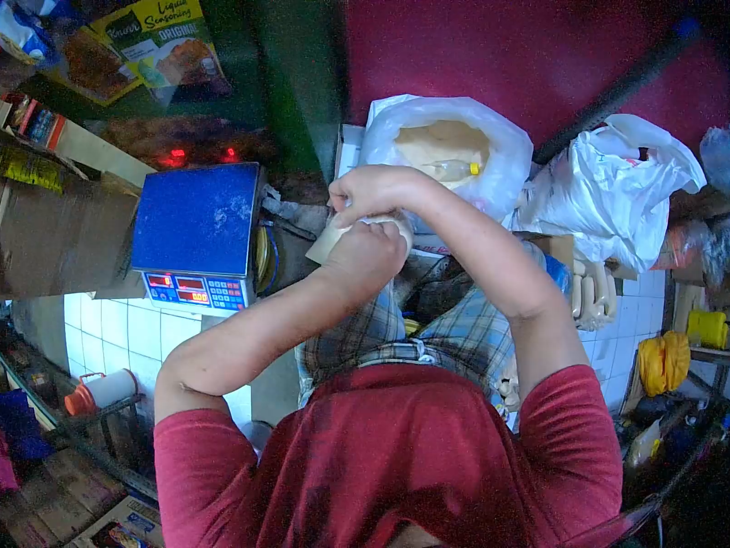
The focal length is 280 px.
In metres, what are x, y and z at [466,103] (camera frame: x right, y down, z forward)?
(0.216, -0.342, 0.467)

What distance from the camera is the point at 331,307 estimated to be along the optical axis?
0.28 m

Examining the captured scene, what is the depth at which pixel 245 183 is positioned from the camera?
1.576ft

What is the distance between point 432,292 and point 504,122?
49.0 centimetres

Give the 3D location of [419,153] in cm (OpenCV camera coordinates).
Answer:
(15.3, -32.2, 69.6)

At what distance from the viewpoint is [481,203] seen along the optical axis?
545 mm

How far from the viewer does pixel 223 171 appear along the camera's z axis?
484 millimetres

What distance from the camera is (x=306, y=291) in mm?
276

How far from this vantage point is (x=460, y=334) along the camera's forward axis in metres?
0.49

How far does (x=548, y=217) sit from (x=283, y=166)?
2.411ft

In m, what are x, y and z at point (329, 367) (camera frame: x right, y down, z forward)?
(-0.054, 0.149, 0.427)

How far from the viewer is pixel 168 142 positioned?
1.614 feet

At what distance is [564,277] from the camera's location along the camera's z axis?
1.905 ft

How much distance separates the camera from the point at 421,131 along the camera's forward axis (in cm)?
63.7
